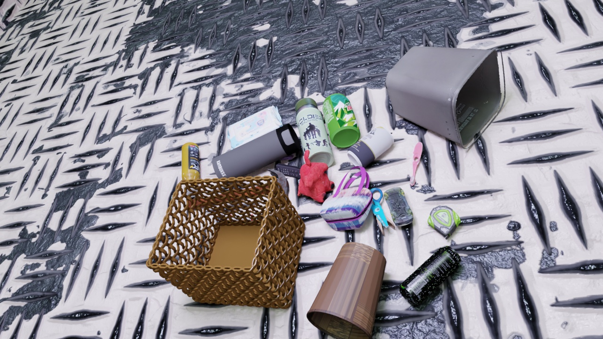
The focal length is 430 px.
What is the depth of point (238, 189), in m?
1.18
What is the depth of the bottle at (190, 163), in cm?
129.6
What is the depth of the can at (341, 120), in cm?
119.9
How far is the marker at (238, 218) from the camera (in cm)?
114.3
